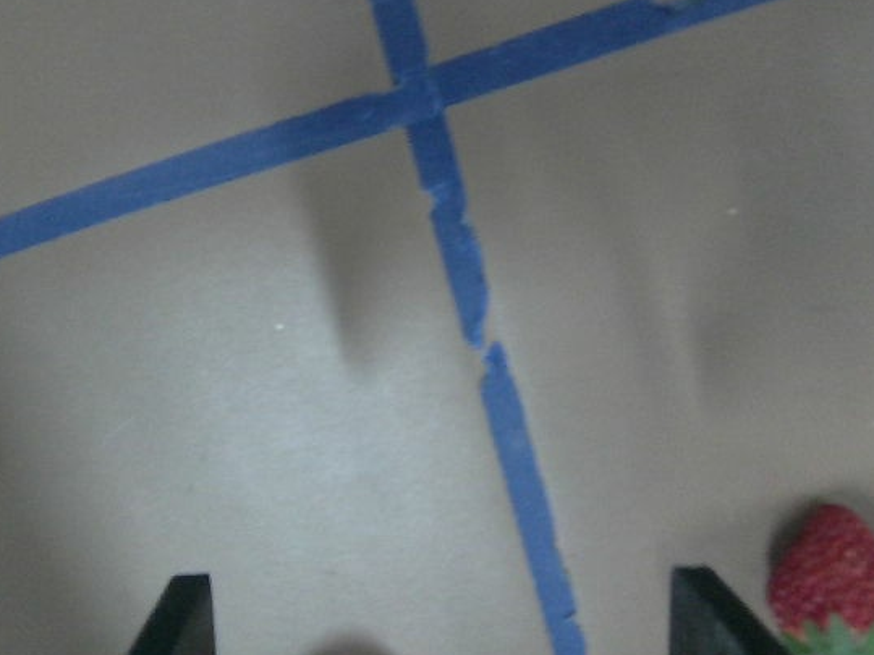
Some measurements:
To grasp the strawberry near (832, 583), the jaws have to slide right.
Along the gripper's pointing direction, the strawberry near (832, 583) lies ahead of the fingertips by 14 mm.
